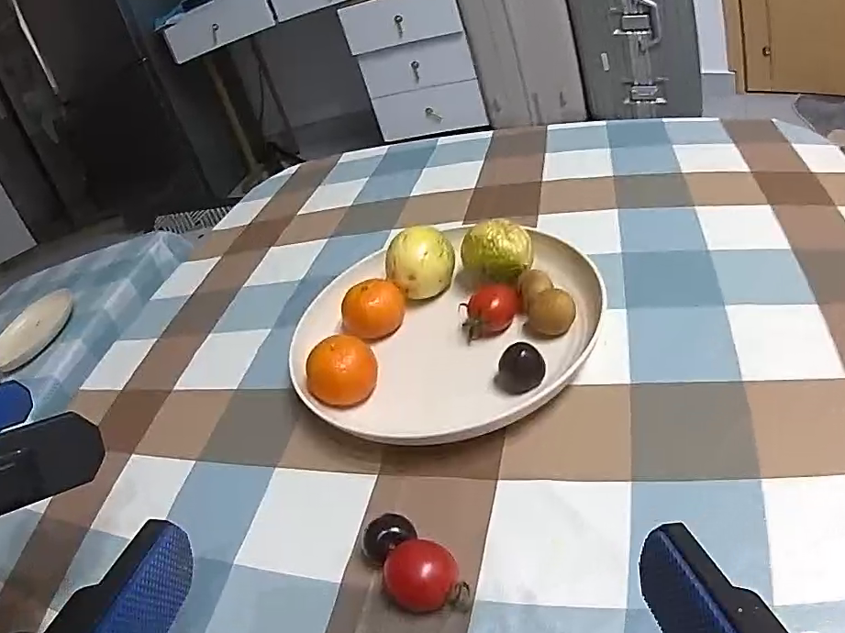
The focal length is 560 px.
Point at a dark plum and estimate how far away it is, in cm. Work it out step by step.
Pixel: (388, 537)
Opposite edges: (363, 554), (406, 519)
Size in the image = sqrt((406 - 363)^2 + (554 - 519)^2) = 55 px
Actual size ≈ 2.6 cm
Distance from the camera = focal length * actual size / size in the image = 560 * 2.6 / 55 = 26.5 cm
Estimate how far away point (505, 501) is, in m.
0.271
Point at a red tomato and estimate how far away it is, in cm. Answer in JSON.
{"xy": [420, 573], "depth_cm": 22.7}
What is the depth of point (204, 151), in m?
1.971
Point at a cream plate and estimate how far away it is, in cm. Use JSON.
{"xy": [444, 372], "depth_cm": 34.4}
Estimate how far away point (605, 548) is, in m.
0.237
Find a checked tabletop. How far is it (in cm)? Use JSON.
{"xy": [804, 404], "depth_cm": 25.3}
